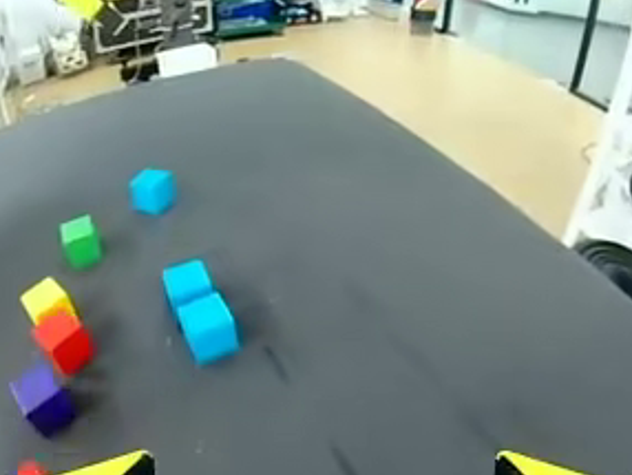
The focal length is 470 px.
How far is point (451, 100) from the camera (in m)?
2.619
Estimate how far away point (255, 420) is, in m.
0.274
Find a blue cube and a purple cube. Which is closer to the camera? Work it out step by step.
Blue cube: at (206, 321), depth ≈ 28.9 cm
Purple cube: at (40, 394), depth ≈ 23.8 cm
Depths: 23.8 < 28.9
Closer to the camera: purple cube
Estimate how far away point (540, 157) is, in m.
2.178
